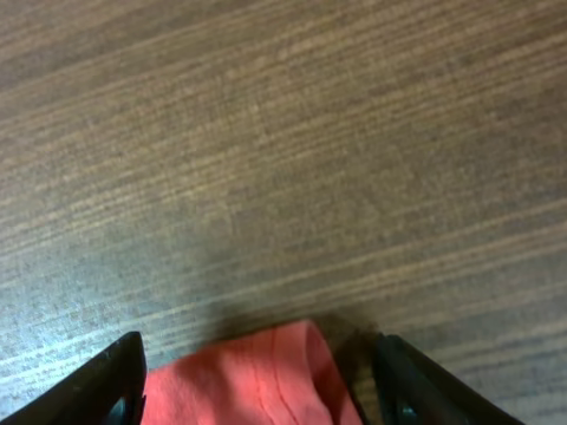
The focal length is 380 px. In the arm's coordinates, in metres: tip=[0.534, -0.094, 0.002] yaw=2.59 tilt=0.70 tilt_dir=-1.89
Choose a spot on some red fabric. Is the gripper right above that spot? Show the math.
Red fabric: at (262, 379)
Spot straight below the gripper: (273, 348)
Gap right in the image ≈ -0.003 m
Gap up in the image ≈ -0.008 m
Image right, in the arm's axes = (cos(yaw), sin(yaw)) = (cos(2.59), sin(2.59)) = (-0.852, 0.524)
Image up, in the arm's axes = (-sin(yaw), cos(yaw)) = (-0.524, -0.852)
Move = gap right × image right + gap up × image up = -0.003 × (-0.852, 0.524) + (-0.008) × (-0.524, -0.852) = (0.007, 0.005) m
Goal = tip + move = (0.534, -0.094) + (0.007, 0.005) = (0.541, -0.089) m
Length of the move = √(0.007² + 0.005²) = 0.009 m
Lined up (within 0.02 m)? 0.009 < 0.02, so yes
